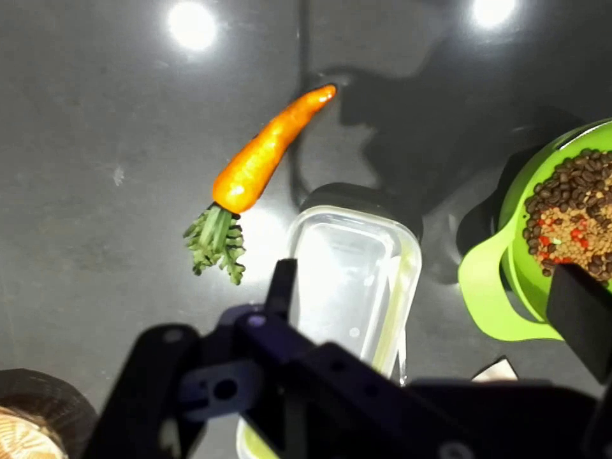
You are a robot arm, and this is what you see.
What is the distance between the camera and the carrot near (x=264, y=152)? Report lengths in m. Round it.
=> The camera is 0.40 m from the carrot near (x=264, y=152).
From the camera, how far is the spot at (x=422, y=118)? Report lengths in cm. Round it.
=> The depth is 42 cm.
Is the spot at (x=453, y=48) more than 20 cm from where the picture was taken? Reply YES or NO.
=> YES
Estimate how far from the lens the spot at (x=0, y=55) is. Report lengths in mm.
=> It's about 426 mm away.
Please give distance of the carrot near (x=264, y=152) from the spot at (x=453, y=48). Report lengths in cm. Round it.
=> I get 19 cm.
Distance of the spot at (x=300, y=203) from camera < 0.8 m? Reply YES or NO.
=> YES
